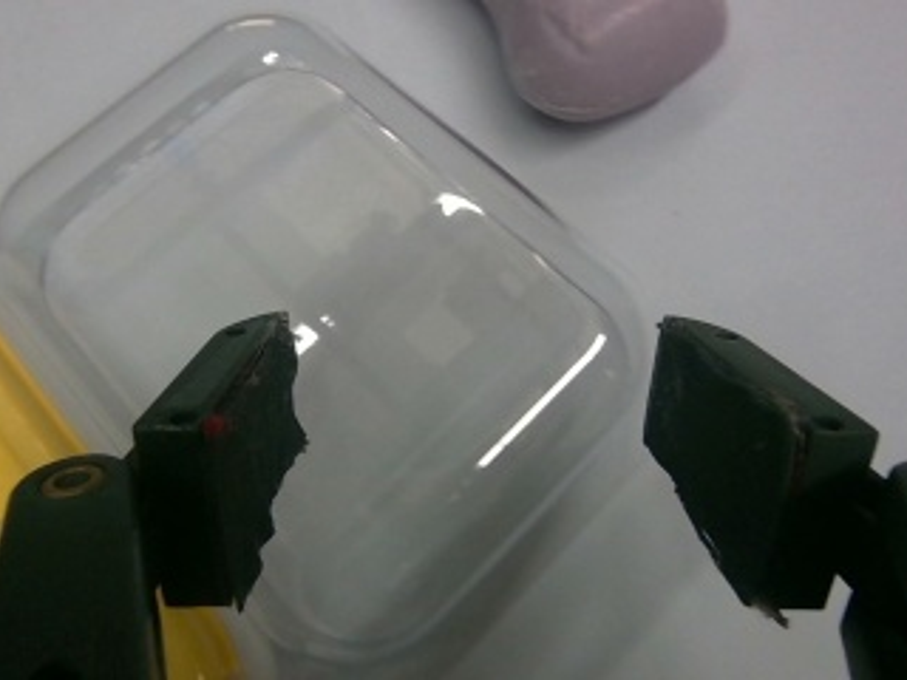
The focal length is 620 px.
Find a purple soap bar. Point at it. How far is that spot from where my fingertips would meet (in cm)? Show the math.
Where the fingertips would meet: at (472, 375), depth ≈ 11.2 cm
Purple soap bar: at (599, 52), depth ≈ 13.2 cm
Forward = object depth - fingertip depth = 13.2 - 11.2 = 2.0 cm
Right of the fingertips ≈ 3.0 cm
Down from the fingertips ≈ -6.9 cm
Total distance = √(forward² + right² + down²) = √(2.0² + 3.0² + (-6.9)²) = 7.8 cm
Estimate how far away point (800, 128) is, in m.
0.15
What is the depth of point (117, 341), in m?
0.15
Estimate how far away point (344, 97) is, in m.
0.16
